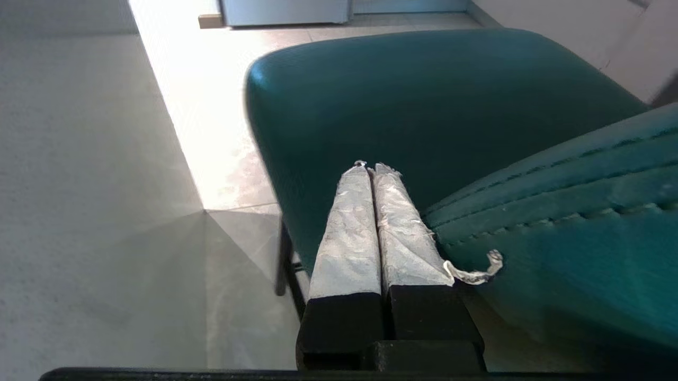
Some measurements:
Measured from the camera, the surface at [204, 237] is 913 millimetres away.
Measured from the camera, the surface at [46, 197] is 314 millimetres away.
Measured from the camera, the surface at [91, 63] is 446 millimetres away.
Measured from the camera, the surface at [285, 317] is 804 millimetres away.
